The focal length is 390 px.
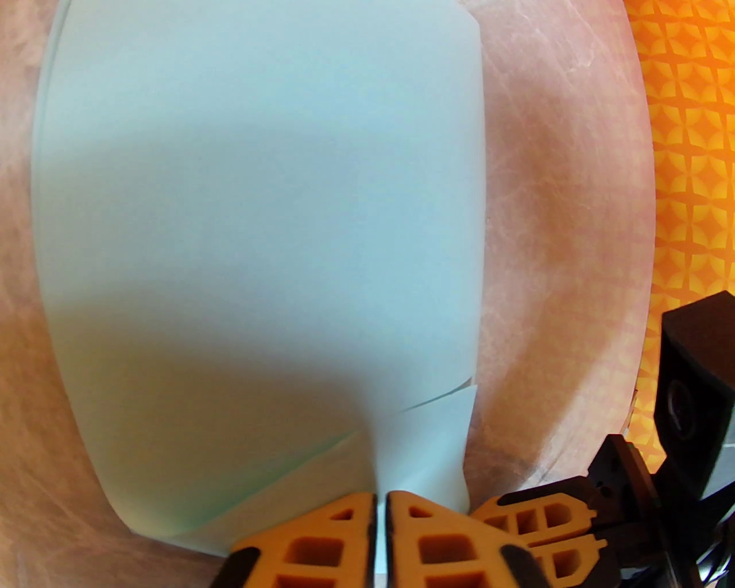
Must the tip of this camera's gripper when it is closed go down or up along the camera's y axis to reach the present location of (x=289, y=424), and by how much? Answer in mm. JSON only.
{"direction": "up", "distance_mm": 23}

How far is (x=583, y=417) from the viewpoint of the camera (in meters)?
0.240

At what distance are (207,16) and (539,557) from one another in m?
0.161

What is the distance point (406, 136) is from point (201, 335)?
0.057m

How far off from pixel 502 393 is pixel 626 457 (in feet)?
0.219

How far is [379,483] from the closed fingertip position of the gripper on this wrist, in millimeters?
8

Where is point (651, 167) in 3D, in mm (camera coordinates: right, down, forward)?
(347, -171, 346)

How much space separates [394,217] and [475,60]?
59 millimetres

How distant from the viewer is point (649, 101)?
385 millimetres

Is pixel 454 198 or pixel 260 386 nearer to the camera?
pixel 260 386

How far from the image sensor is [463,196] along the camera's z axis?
9.3 cm

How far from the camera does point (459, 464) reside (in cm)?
11.9

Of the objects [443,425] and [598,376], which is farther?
[598,376]

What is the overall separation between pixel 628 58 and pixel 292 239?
1.412ft

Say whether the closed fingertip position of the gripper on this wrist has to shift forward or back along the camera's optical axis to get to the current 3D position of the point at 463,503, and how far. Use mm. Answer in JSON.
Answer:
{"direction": "forward", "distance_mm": 36}

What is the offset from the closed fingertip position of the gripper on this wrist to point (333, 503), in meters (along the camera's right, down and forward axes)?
(-0.003, -0.001, -0.012)

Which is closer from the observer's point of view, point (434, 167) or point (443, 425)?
point (434, 167)

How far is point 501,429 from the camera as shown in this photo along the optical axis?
5.41 inches

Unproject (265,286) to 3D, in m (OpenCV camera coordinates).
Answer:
(-0.017, -0.003, 0.063)

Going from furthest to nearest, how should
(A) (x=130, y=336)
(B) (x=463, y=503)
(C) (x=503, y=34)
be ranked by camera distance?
(B) (x=463, y=503)
(C) (x=503, y=34)
(A) (x=130, y=336)

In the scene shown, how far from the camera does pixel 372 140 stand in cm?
7.1

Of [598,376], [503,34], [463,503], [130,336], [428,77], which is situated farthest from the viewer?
[598,376]

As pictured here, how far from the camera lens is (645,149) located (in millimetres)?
308

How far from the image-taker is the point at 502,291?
0.117 m

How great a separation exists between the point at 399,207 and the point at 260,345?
4.0 centimetres

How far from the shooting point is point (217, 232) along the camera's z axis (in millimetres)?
55

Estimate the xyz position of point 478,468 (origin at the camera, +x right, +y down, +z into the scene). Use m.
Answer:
(0.041, 0.060, 0.132)
